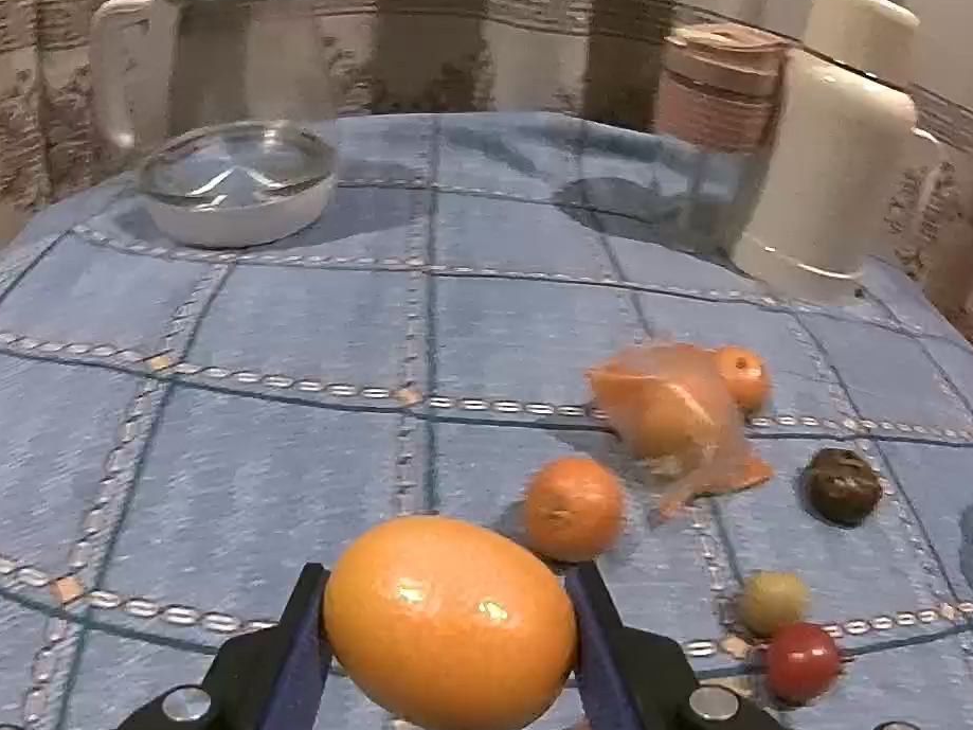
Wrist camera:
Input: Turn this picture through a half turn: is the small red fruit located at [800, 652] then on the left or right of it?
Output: Left.
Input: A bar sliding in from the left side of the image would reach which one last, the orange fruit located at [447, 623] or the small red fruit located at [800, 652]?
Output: The small red fruit.
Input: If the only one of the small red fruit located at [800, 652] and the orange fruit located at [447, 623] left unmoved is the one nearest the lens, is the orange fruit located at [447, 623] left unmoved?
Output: Yes.
